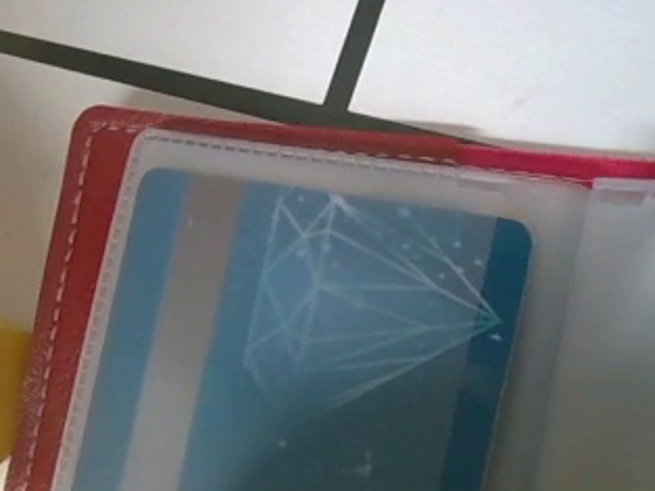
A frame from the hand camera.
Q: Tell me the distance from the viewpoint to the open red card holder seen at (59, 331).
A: 11.9 cm.
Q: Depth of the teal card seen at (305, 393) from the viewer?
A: 10.1 cm.
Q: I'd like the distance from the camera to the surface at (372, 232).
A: 10.2 cm.
